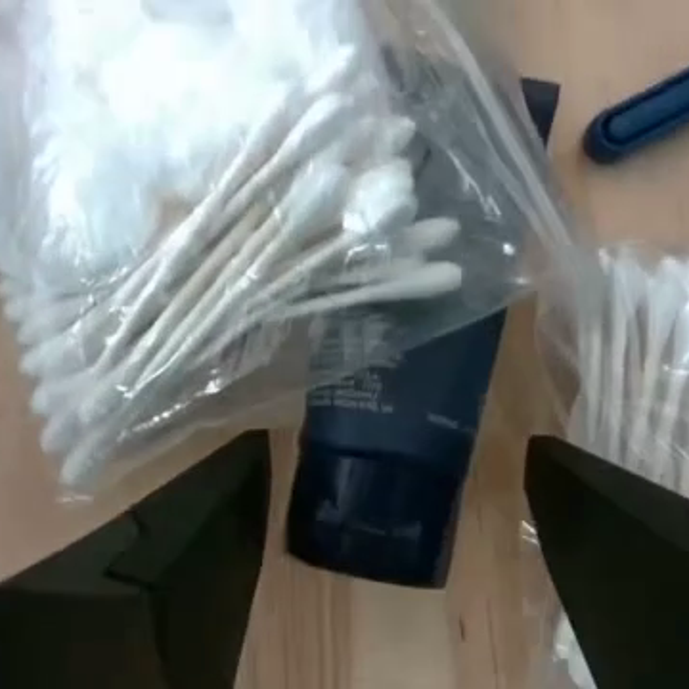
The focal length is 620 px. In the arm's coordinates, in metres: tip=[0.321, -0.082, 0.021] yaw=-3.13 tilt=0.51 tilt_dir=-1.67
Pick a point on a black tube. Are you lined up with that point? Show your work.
Black tube: at (387, 452)
Spot straight below the gripper: (401, 457)
Error right in the picture ≈ -0.005 m
Error up in the picture ≈ 0.001 m
Picture right, in the arm's axes = (cos(yaw), sin(yaw)) = (cos(-3.13), sin(-3.13)) = (-1.000, -0.012)
Picture up, in the arm's axes = (-sin(yaw), cos(yaw)) = (0.012, -1.000)
Move = error right · picture right + error up · picture up = -0.005 · (-1.000, -0.012) + 0.001 · (0.012, -1.000) = (0.005, -0.001) m
New position = tip + move = (0.321, -0.082) + (0.005, -0.001) = (0.326, -0.083) m
Distance to move = √(0.005² + (-0.001)²) = 0.005 m
Lined up (within 0.02 m)? 0.005 < 0.02, so yes
